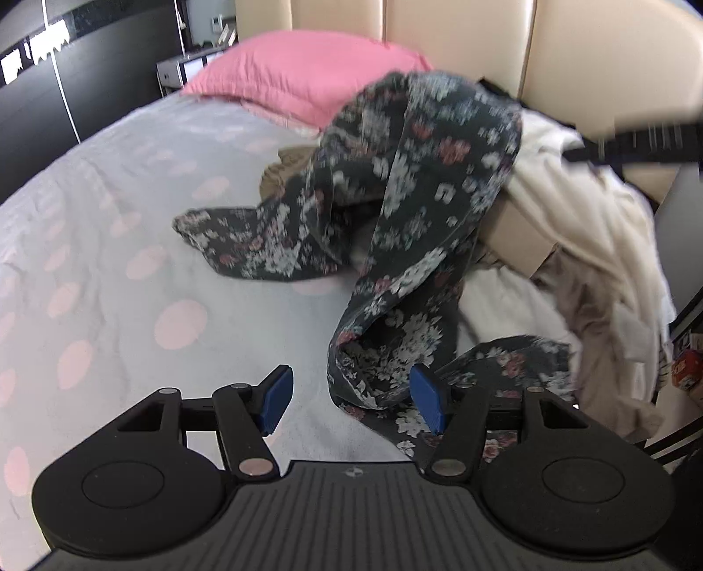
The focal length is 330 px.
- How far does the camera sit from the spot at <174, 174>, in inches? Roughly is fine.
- 22 in
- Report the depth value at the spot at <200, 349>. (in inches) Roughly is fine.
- 12 in
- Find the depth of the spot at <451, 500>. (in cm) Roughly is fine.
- 5 cm
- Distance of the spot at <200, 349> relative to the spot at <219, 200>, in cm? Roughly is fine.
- 27 cm
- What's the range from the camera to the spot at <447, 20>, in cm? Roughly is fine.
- 63 cm
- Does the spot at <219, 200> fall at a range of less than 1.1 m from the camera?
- yep
